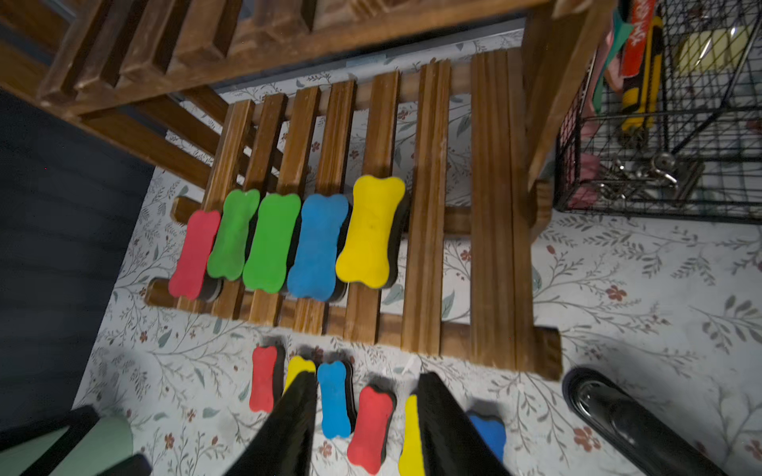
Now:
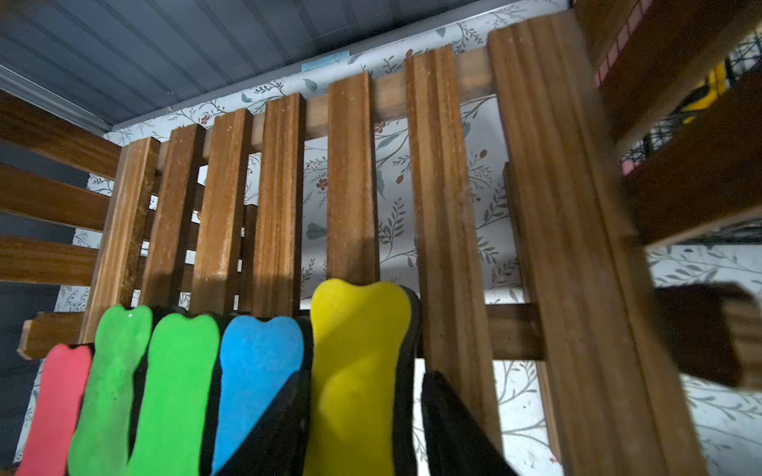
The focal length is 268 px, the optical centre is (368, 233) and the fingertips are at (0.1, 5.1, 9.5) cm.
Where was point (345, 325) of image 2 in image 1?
[370, 196]
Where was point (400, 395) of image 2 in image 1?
[394, 227]
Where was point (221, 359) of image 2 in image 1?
[301, 214]
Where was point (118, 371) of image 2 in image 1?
[238, 222]
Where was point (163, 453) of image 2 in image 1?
[266, 257]
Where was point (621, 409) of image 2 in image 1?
[499, 245]
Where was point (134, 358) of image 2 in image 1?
[248, 215]
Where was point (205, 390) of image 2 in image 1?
[291, 229]
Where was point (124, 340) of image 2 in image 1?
[242, 207]
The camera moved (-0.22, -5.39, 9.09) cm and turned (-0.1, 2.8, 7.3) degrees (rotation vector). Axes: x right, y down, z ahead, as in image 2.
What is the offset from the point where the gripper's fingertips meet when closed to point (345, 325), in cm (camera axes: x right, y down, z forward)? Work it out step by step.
In image 1: (370, 196)
Lens distortion: small, but non-square pixels can throw off triangulation
Estimated depth: about 9.1 cm
Right of the camera: about -0.8 cm
Down from the camera: about 2.9 cm
Offset = (right, down, depth) - fingertips = (-0.8, 2.9, 9.1) - (0.1, 5.1, 9.5) = (-0.9, -2.2, -0.4) cm
Would closing now pinch that exact spot? no
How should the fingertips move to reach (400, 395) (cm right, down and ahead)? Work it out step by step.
In image 1: (394, 227)
Lens distortion: small
Without the rotation = (394, 227) rotated by (0.1, -2.8, -7.3) degrees = (380, 224)
Disparity in y = 224 - 395 = -171 px
Pixels from centre = 224 - 233 = -9 px
Depth = (focal length * move down - pixels from centre * move ahead) / disparity = (268 * (-5.39) - (-9) * 9.09) / (-171) = (-1444.52 - (-81.81)) / (-171) = -1362.71 / (-171) = 8.0 cm
Right of the camera: about 0.9 cm
Down from the camera: about 4.5 cm
Offset = (right, down, depth) - fingertips = (0.9, 4.5, 8.0) - (0.1, 5.1, 9.5) = (0.8, -0.6, -1.5) cm
Would closing now pinch that exact spot? maybe
